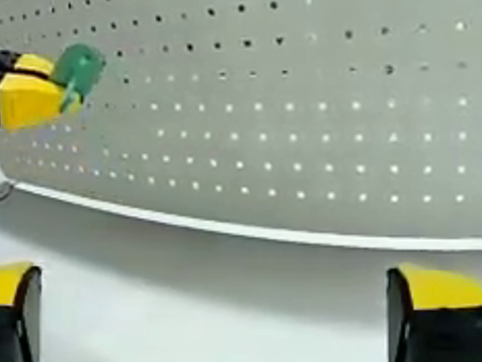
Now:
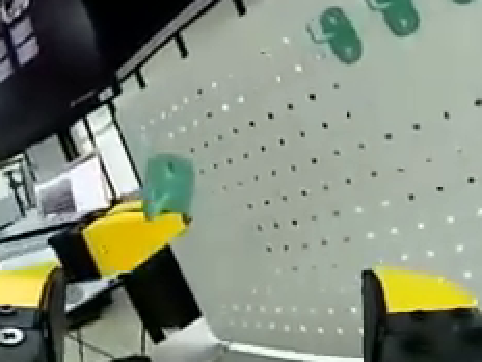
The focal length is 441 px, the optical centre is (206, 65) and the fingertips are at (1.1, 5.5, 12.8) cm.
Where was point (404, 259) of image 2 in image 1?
[206, 136]
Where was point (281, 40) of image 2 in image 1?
out of view
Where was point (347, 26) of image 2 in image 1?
out of view
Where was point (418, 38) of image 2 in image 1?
out of view
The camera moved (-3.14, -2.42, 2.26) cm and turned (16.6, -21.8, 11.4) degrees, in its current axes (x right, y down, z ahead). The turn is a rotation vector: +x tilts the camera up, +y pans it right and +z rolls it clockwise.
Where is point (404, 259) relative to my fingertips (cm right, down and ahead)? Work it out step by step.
In image 1: (206, 136)
Lens distortion: too large to triangulate
Depth: about 31.1 cm
Right of the camera: about 16.2 cm
Down from the camera: about 15.9 cm
From the fingertips = (right, down, depth) - fingertips = (16.2, 15.9, 31.1) - (1.1, 5.5, 12.8) = (15.1, 10.4, 18.3) cm
Would closing now pinch that exact spot? no
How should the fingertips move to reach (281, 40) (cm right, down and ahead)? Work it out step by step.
In image 1: out of view, so can't triangulate
Depth: about 36.8 cm
Right of the camera = (x - centre x) * depth / focal length = (281 - 206) * 36.8 / 441 = 6.3 cm
Down from the camera = (y - centre y) * depth / focal length = (40 - 65) * 36.8 / 441 = -2.1 cm
From the fingertips = (right, down, depth) - fingertips = (6.3, -2.1, 36.8) - (1.1, 5.5, 12.8) = (5.2, -7.6, 24.0) cm
Would closing now pinch that exact spot? no
